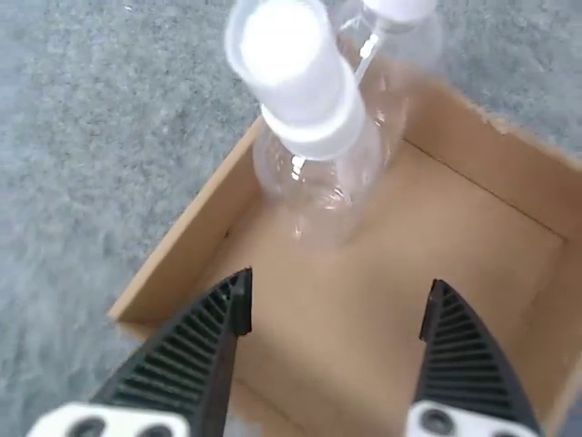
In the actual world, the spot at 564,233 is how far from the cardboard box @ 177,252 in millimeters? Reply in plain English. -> My estimate is 193 mm.
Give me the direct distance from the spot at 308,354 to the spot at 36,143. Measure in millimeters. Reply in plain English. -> 189 mm
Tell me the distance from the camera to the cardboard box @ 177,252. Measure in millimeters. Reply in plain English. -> Estimated at 183 mm.
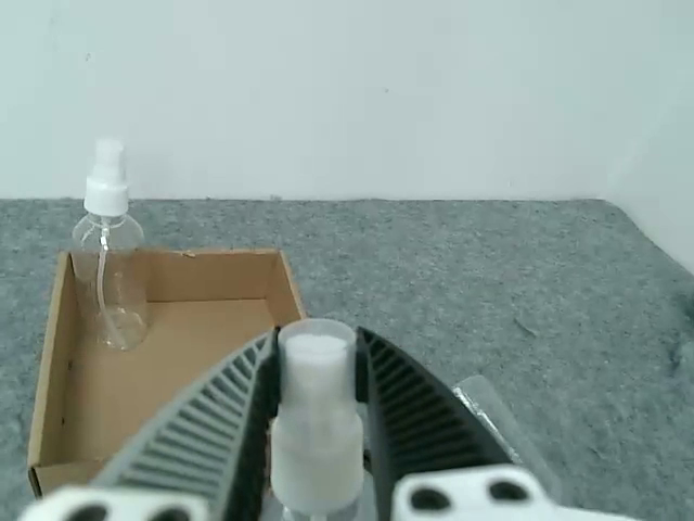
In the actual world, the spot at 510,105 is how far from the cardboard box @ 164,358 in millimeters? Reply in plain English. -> My estimate is 512 mm.
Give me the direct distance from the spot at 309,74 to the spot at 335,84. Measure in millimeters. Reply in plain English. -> 32 mm
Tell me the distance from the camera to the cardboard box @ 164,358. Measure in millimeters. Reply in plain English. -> Estimated at 421 mm.
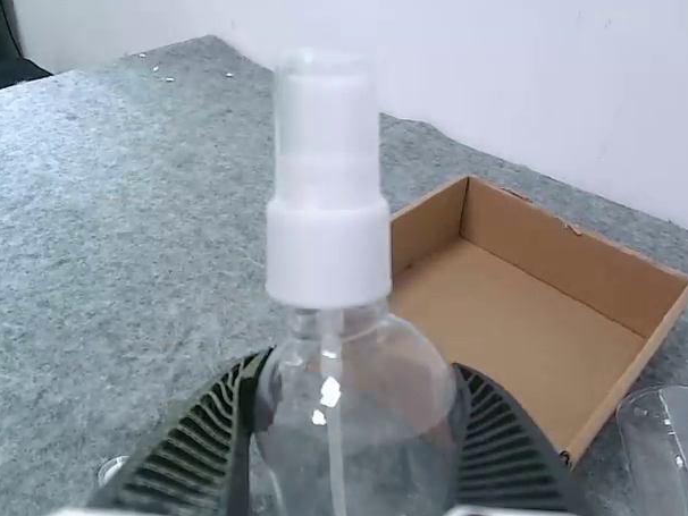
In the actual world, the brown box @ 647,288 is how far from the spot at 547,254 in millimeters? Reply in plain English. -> My estimate is 69 mm.
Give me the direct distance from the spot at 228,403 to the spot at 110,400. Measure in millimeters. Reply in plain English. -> 222 mm
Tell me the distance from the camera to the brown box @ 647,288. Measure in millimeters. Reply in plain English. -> Estimated at 333 mm.
